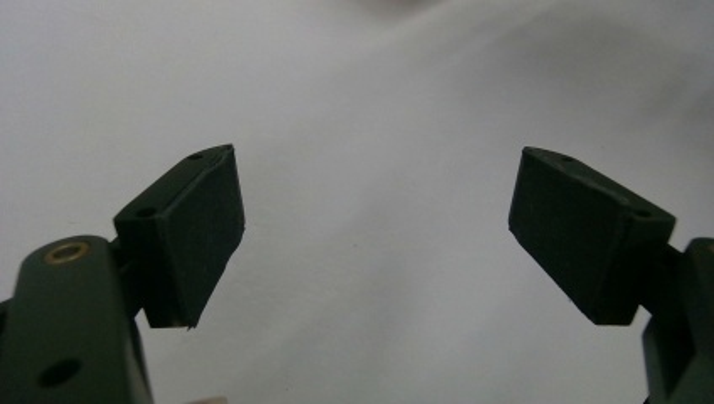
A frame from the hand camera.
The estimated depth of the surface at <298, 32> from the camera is 10.4 in.
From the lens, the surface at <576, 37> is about 11.4 in away.
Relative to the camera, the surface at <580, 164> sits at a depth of 3.6 in.
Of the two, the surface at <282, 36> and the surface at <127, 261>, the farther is the surface at <282, 36>.
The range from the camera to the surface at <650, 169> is 9.0 in.
